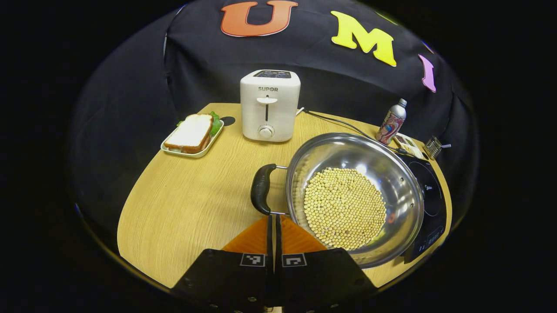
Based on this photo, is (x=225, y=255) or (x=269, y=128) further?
(x=269, y=128)

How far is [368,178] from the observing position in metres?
0.238

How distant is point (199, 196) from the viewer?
19.7cm

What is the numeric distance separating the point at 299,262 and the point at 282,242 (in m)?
0.032

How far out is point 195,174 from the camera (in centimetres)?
22.8

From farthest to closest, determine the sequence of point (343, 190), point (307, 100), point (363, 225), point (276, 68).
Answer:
point (307, 100)
point (276, 68)
point (343, 190)
point (363, 225)

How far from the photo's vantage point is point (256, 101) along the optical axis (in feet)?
0.754

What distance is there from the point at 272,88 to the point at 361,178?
0.836 feet

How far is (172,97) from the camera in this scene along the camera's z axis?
42.8cm

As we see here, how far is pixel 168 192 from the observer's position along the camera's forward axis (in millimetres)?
188

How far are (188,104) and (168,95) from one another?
119mm

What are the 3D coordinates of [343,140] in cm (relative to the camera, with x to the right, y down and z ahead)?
(12.3, -3.7, 23.5)

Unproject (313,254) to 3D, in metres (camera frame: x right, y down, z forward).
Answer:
(0.023, 0.069, 0.065)

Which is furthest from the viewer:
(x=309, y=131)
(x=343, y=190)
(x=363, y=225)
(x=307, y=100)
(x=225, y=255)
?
(x=307, y=100)

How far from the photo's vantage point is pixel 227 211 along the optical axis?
18.6 centimetres

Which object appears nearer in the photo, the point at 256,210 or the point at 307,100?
the point at 256,210

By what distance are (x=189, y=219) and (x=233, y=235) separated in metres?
0.077

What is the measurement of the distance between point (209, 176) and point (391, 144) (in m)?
0.548

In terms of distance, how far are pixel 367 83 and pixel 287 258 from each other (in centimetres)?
68.8

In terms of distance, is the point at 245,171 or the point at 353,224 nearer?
the point at 353,224

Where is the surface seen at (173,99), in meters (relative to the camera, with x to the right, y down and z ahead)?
(-0.464, -0.298, 0.441)

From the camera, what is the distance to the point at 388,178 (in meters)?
0.217

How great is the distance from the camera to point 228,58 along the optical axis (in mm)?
374
